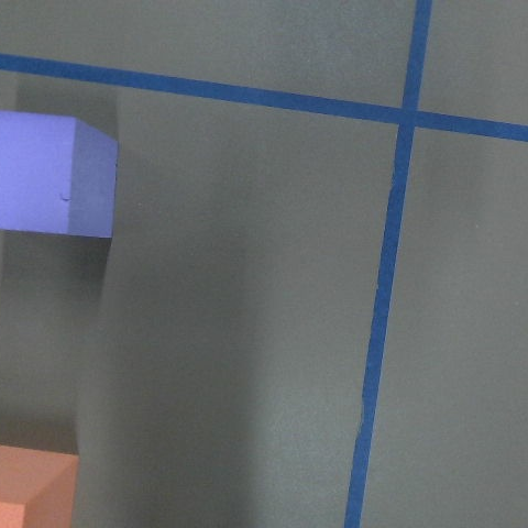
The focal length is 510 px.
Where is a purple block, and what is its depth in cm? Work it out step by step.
Position in the image: (40, 171)
Edge pixels: (34, 230), (43, 114)
Apparent size = sqrt((43 - 34)^2 + (230 - 114)^2) = 116 px
Physical size ≈ 5.9 cm
Depth = focal length * physical size / apparent size = 510 * 5.9 / 116 = 25.9 cm
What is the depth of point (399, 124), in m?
0.323
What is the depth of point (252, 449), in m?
0.326
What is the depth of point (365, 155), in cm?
32.3
